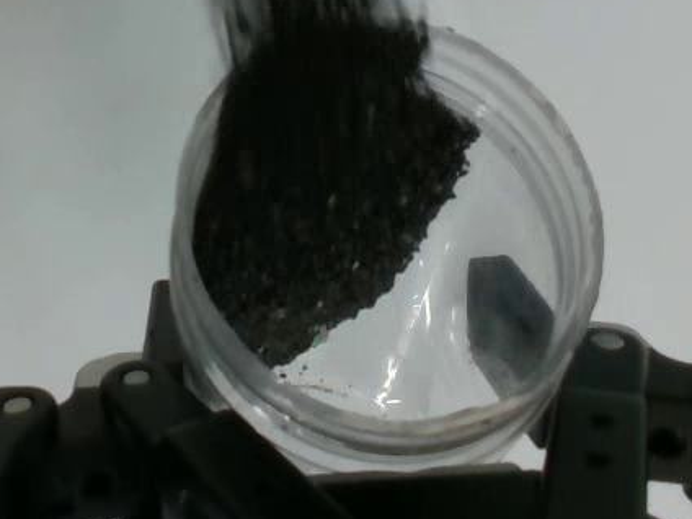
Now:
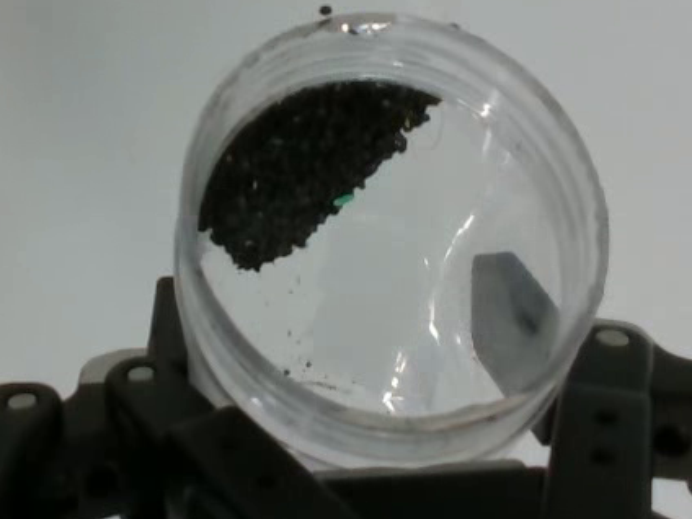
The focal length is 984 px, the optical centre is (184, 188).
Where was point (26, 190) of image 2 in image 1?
[84, 270]
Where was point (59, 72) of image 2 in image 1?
[128, 159]
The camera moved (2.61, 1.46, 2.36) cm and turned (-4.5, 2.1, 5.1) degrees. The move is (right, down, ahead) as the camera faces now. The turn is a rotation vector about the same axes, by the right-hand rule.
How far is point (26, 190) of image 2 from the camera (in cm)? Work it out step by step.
Same point in image 1: (84, 270)
Lens distortion: small
Corrected for the turn = (84, 270) rotated by (4.5, -2.1, -5.1) degrees = (52, 203)
Disparity in x = 52 - 26 = 26 px
Pixels from centre = 52 - 184 = -132 px
Depth = (focal length * move right - pixels from centre * move ahead) / disparity = (984 * 2.61 - (-132) * 2.36) / 26 = (2568.24 - (-311.52)) / 26 = 2879.76 / 26 = 110.8 cm
